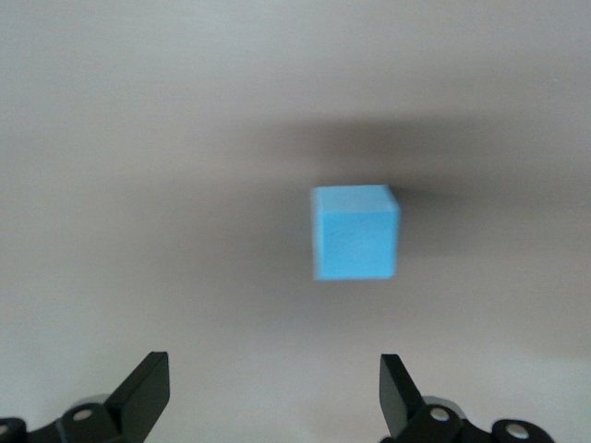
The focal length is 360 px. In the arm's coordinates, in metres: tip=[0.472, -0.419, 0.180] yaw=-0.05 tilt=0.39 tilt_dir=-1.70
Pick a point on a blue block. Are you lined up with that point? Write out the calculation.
Blue block: pixel (355, 232)
Spot straight below the gripper: (291, 205)
Error right in the image ≈ 0.046 m
Error up in the image ≈ 0.015 m (measured in the arm's xy plane; from this camera angle, the point appears below the landing spot)
Image right, in the arm's axes = (cos(yaw), sin(yaw)) = (cos(-0.05), sin(-0.05)) = (0.999, -0.050)
Image up, in the arm's axes = (-sin(yaw), cos(yaw)) = (0.050, 0.999)
Move = error right × image right + error up × image up = 0.046 × (0.999, -0.050) + 0.015 × (0.050, 0.999) = (0.047, 0.013) m
New position = tip + move = (0.472, -0.419) + (0.047, 0.013) = (0.519, -0.406) m
Distance to move = √(0.047² + 0.013²) = 0.049 m
Lined up (within 0.02 m)? 0.049 ≥ 0.02, so no
